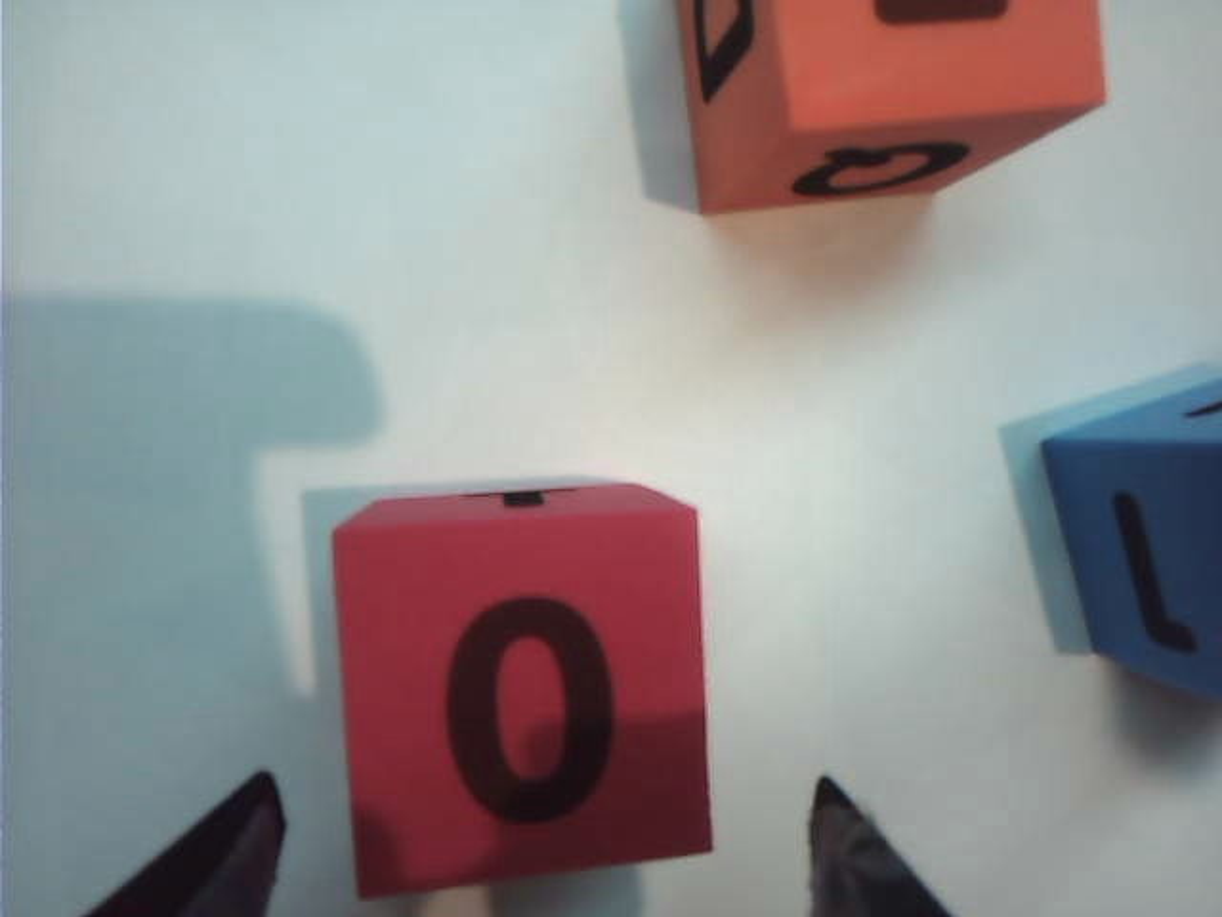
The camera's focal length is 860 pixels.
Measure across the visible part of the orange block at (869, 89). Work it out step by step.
Physical size: about 6.9 cm
Edge pixels: (690, 107), (1102, 67)
Size in pixels = sqrt((1102 - 690)^2 + (107 - 67)^2) = 414 px
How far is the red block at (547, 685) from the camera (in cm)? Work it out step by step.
Physical size: about 5.0 cm
Edge pixels: (344, 700), (702, 675)
Size in pixels = sqrt((702 - 344)^2 + (700 - 675)^2) = 359 px
Distance = focal length * physical size / size in pixels = 860 * 5.0 / 359 = 12.0 cm
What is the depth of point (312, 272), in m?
0.162
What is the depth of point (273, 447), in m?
0.162
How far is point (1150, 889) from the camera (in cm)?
19.6
